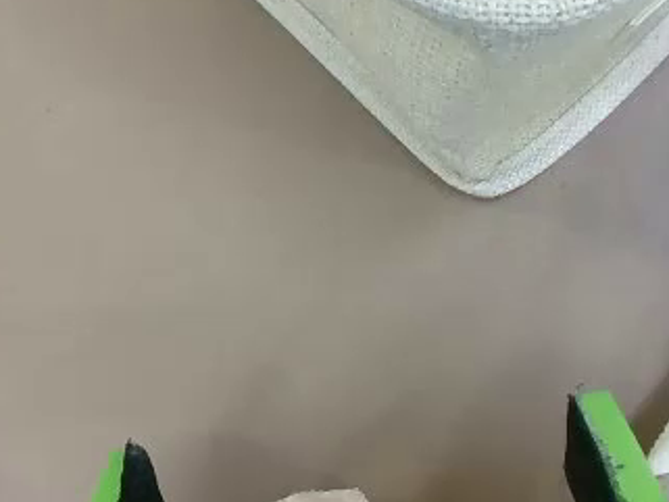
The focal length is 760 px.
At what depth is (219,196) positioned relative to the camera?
0.259m

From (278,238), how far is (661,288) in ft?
0.426

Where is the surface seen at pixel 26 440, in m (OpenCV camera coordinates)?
(-0.116, 0.074, 0.266)

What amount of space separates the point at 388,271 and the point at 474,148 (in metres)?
0.062

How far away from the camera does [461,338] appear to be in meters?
0.244

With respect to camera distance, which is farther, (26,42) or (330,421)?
(26,42)

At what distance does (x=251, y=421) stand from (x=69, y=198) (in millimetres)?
106

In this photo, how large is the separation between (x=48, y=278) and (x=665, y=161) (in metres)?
0.223

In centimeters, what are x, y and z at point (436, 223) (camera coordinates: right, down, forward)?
(3.4, -0.9, 24.7)

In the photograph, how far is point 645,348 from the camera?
0.234m

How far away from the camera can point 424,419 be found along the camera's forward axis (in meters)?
0.244

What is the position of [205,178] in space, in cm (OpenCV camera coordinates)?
(-4.5, -2.5, 26.0)

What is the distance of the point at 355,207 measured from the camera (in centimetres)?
25.1

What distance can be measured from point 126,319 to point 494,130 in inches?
5.89

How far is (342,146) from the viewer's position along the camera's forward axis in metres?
0.253

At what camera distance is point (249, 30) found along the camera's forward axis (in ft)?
0.856

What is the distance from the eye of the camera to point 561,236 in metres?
0.240

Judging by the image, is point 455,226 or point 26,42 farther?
point 26,42

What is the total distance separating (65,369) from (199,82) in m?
0.116

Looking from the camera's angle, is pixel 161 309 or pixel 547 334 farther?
pixel 161 309

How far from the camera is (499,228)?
0.244 metres
